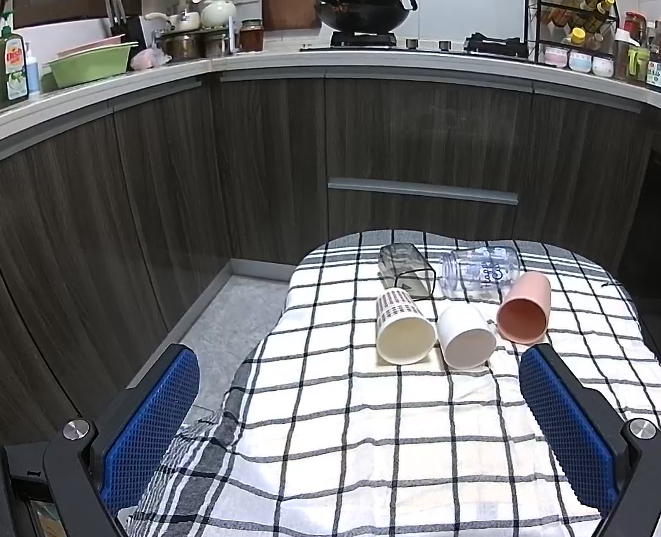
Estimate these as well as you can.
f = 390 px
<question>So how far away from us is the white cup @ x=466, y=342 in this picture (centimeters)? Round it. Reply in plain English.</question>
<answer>45 cm from the camera.</answer>
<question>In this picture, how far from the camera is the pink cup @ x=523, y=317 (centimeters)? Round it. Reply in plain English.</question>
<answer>It's 50 cm away.</answer>
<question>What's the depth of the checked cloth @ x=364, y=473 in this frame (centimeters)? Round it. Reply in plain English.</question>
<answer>Around 35 cm.</answer>
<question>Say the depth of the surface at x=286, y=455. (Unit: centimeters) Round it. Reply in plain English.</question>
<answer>Around 37 cm.</answer>
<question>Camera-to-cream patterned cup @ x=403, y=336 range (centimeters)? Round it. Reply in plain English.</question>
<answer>The camera is 47 cm from the cream patterned cup @ x=403, y=336.</answer>
